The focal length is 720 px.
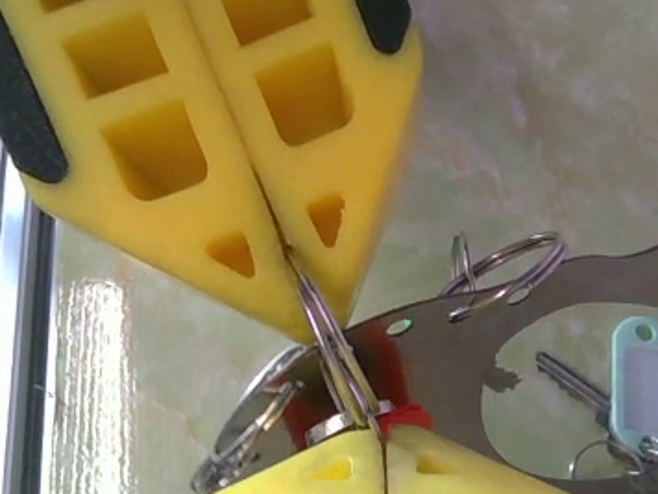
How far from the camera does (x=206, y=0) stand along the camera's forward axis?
0.279 feet

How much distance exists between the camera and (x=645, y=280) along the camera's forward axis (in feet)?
0.43

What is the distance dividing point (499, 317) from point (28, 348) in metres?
0.20

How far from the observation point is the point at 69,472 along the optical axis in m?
0.25

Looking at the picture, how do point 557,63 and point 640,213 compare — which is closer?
point 640,213

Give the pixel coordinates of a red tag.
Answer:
(403,413)

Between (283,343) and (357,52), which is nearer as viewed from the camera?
(357,52)

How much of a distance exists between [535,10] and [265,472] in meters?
0.29

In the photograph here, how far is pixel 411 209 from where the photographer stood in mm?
282

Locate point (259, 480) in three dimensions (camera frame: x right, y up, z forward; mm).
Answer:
(-7, -25, 80)

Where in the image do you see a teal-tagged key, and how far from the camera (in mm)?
[638,378], 247 mm

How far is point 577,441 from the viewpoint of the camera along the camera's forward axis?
24.1 centimetres

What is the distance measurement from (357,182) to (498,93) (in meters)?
0.23

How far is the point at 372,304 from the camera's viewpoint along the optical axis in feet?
0.88

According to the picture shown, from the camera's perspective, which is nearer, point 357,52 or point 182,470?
point 357,52

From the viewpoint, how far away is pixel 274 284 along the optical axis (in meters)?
0.09

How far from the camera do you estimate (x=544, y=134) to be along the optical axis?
294 mm

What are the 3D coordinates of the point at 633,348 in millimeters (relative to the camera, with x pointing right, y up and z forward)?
(108, -36, 252)

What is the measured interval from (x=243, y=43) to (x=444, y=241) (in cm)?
19.3
